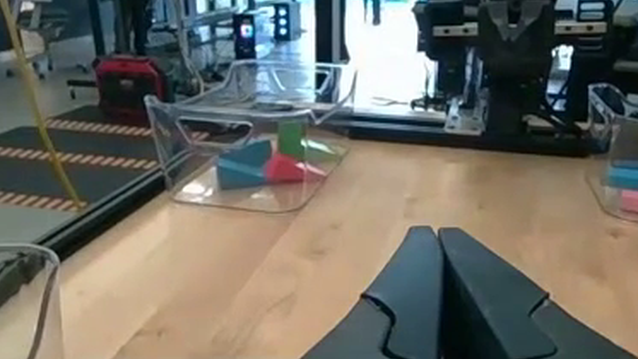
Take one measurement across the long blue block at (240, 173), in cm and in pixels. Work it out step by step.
True size ≈ 5.0 cm
Endpoints: (218, 173), (264, 173)
Size in pixels = 264 − 218 = 46 px
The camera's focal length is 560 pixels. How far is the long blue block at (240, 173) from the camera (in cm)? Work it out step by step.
Depth = focal length × true size / size in pixels = 560 × 5.0 / 46 = 60.9 cm
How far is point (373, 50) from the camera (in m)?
4.06
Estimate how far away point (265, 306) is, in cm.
40.9
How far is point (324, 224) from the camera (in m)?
0.53
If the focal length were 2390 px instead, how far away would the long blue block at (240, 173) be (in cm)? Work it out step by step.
Depth = focal length × true size / size in pixels = 2390 × 5.0 / 46 = 259.8 cm
